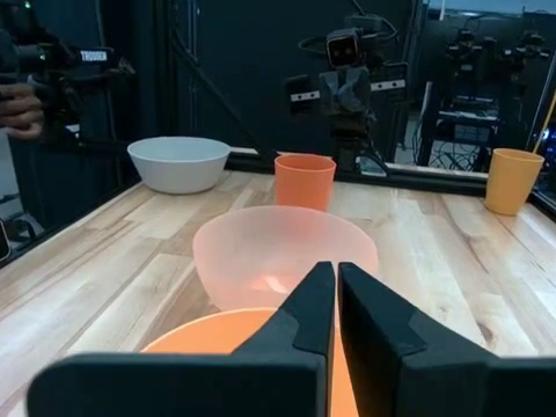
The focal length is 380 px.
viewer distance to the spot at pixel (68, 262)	16.9 inches
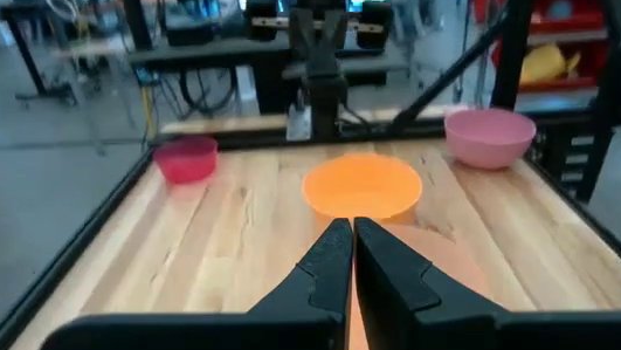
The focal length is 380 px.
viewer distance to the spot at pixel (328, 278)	2.7 inches
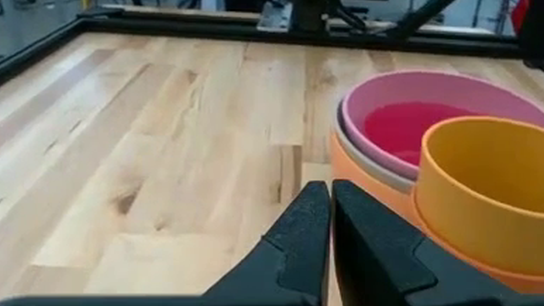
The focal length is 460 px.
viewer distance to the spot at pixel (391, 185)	10.7 inches
